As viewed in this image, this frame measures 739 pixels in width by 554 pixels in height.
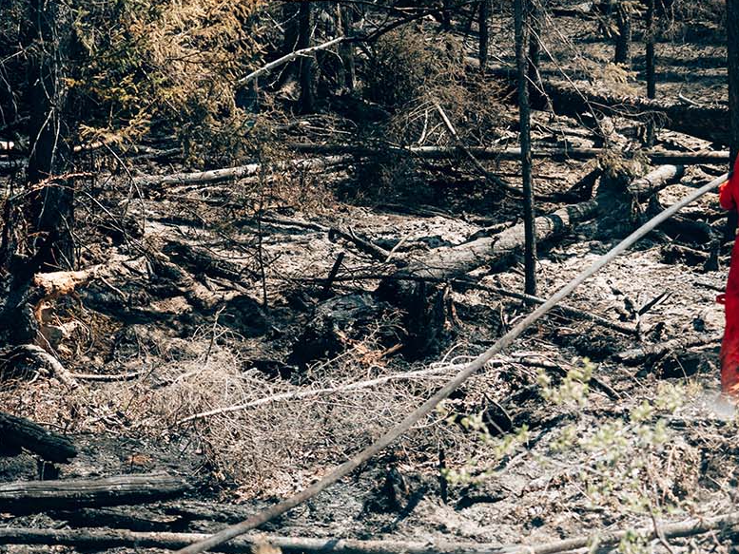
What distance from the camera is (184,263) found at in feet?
47.4

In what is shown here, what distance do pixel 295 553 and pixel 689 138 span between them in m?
16.5

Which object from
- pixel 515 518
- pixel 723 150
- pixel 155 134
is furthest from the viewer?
pixel 723 150

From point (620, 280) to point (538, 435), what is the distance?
208 inches

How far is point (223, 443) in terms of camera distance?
10172 mm

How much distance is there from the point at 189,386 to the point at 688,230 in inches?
322

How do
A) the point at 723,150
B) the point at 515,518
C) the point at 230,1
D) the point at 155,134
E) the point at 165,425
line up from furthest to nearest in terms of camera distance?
the point at 723,150
the point at 155,134
the point at 230,1
the point at 165,425
the point at 515,518

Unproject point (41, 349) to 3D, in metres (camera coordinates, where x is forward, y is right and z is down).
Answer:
(12.49, -3.41, 0.74)

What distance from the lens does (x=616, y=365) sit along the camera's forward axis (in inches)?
446

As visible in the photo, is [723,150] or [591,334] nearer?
[591,334]

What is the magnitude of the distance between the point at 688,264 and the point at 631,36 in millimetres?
18443

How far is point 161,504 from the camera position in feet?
30.0

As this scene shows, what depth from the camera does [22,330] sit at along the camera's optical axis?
40.9 feet

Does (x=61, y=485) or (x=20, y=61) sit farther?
(x=20, y=61)

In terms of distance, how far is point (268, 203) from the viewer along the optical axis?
15.4 m

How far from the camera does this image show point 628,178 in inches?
654

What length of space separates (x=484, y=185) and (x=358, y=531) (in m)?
11.0

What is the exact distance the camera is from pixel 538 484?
8756mm

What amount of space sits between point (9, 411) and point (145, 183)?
3769mm

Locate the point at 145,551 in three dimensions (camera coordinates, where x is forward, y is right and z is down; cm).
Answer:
(844, -157, 195)

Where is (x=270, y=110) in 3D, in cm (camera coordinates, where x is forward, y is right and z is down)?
(1763, -149, -258)

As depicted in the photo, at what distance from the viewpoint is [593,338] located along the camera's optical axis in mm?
12100

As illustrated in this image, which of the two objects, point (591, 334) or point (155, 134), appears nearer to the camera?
point (591, 334)
